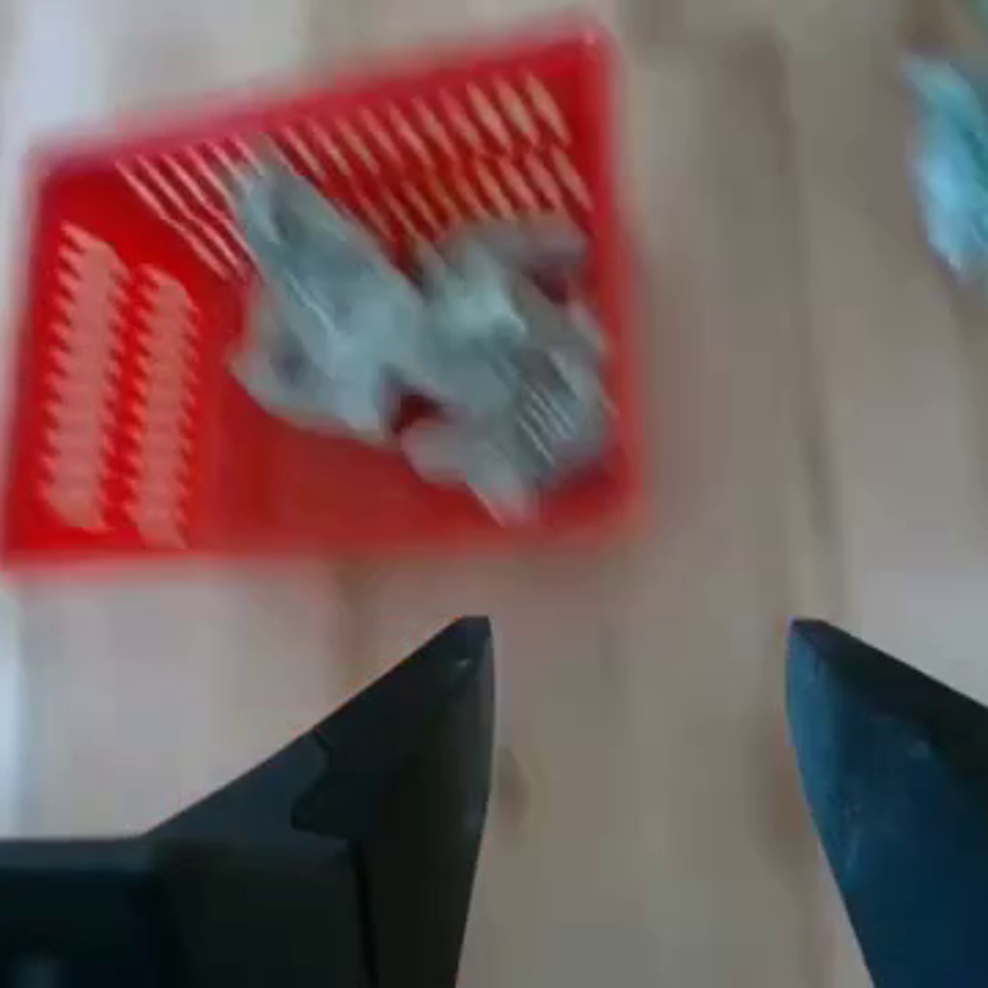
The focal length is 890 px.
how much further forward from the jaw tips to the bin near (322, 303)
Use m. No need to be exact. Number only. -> 0.14
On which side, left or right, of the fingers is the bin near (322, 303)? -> left
